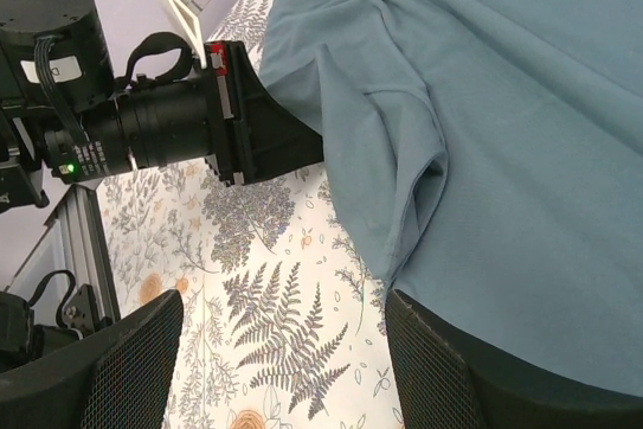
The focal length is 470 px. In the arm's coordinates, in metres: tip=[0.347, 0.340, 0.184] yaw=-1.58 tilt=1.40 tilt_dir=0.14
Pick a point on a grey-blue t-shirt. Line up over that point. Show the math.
Grey-blue t-shirt: pixel (482, 89)
Where the gripper would land: (471, 376)
Offset right in the image ≈ 0.043 m
Offset up in the image ≈ 0.185 m
Image right, in the arm's axes = (cos(yaw), sin(yaw)) = (cos(-1.58), sin(-1.58)) = (-0.009, -1.000)
Image up, in the arm's axes = (-sin(yaw), cos(yaw)) = (1.000, -0.009)
Move = offset right × image right + offset up × image up = 0.043 × (-0.009, -1.000) + 0.185 × (1.000, -0.009) = (0.185, -0.045) m
Goal = tip + move = (0.347, 0.340) + (0.185, -0.045) = (0.532, 0.295) m
Length of the move = √(0.185² + (-0.045)²) = 0.190 m
Already lined up (within 0.02 m)? 0.190 ≥ 0.02, so no
